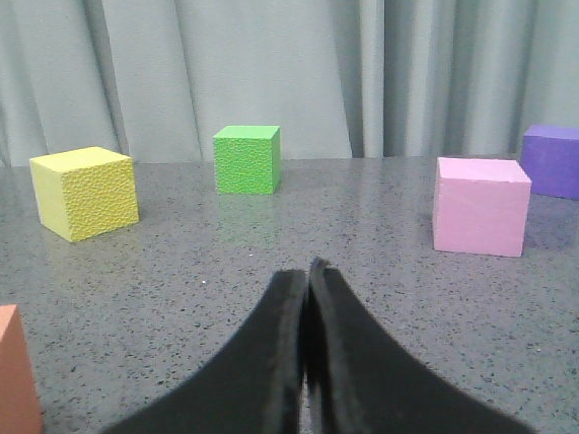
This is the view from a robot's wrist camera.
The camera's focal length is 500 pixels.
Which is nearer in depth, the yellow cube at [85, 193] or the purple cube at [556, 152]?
yellow cube
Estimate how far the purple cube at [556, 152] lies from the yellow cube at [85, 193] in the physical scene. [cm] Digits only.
43.3
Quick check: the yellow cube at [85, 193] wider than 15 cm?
no
